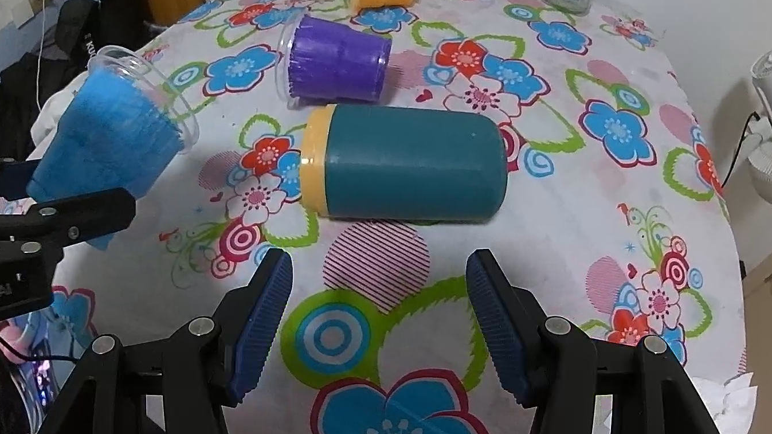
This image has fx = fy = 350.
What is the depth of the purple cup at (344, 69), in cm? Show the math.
Real size ≈ 7.4 cm
Edges: (284, 57), (384, 78)
Size in pixels = √((384 − 284)² + (78 − 57)²) = 102 px
Distance = focal length × real size / size in pixels = 350 × 7.4 / 102 = 25.4 cm
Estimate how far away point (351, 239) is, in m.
0.20
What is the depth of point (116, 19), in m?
0.73
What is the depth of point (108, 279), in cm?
18.0
